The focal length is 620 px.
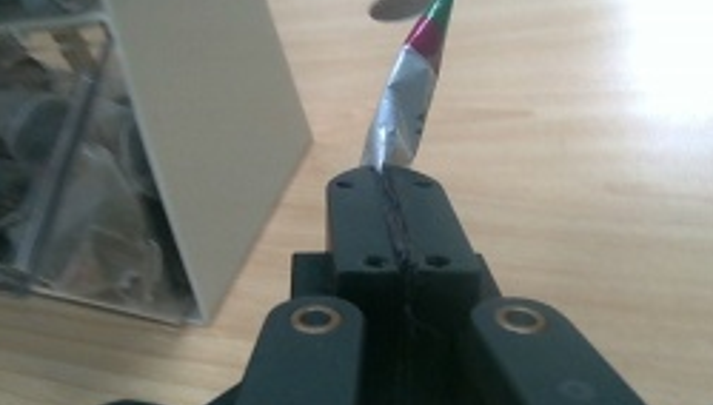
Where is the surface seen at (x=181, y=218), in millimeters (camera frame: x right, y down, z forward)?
(-68, 6, 239)

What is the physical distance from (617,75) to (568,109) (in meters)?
0.036

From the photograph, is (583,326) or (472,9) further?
(472,9)

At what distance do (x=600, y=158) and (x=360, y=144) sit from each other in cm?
11.8

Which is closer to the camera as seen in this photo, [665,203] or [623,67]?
[665,203]

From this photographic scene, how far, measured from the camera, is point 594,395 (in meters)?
0.059

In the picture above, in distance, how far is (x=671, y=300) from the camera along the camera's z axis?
0.223 m

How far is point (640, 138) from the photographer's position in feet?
0.930

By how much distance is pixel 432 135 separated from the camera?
0.321 metres

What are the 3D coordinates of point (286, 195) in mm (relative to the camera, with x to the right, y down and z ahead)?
(-36, -4, 312)

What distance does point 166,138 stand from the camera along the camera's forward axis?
0.229 meters

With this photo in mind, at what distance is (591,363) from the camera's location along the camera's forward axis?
0.064 metres

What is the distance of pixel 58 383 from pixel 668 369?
23.4 centimetres

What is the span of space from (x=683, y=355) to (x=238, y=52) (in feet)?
0.678

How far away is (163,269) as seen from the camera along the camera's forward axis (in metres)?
0.244

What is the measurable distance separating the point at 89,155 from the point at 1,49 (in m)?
0.115

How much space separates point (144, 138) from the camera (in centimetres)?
22.0

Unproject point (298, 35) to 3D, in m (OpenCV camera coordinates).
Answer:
(-0.043, -0.121, 0.443)

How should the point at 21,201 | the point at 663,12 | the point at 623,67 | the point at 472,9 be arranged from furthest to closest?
the point at 472,9 > the point at 663,12 > the point at 623,67 > the point at 21,201

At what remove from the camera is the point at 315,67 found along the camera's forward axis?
1.319 ft

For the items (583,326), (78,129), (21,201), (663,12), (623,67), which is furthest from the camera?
(663,12)

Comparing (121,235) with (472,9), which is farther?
(472,9)

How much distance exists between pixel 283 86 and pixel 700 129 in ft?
0.631
